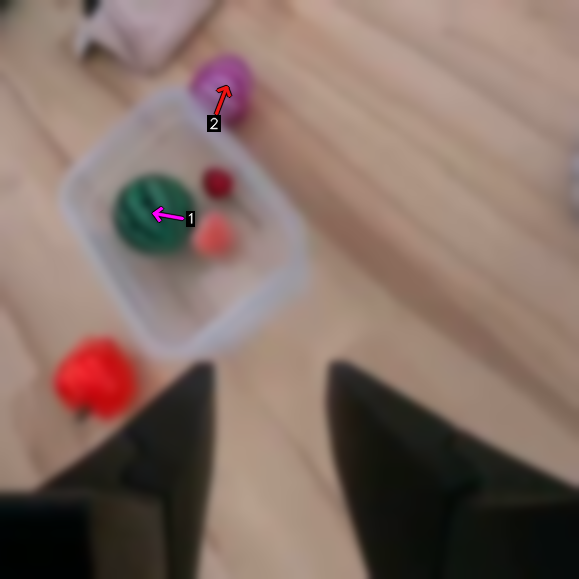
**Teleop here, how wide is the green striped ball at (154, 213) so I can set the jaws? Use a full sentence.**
The green striped ball at (154, 213) is approximately 58 millimeters in width.

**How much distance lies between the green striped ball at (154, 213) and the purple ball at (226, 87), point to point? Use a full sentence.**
The distance from the green striped ball at (154, 213) to the purple ball at (226, 87) is 116 millimeters.

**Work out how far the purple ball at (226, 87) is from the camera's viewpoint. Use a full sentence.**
The camera sees the purple ball at (226, 87) at a depth of 398 millimeters.

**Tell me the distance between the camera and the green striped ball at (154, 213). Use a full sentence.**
The green striped ball at (154, 213) appears at a camera distance of 369 millimeters.

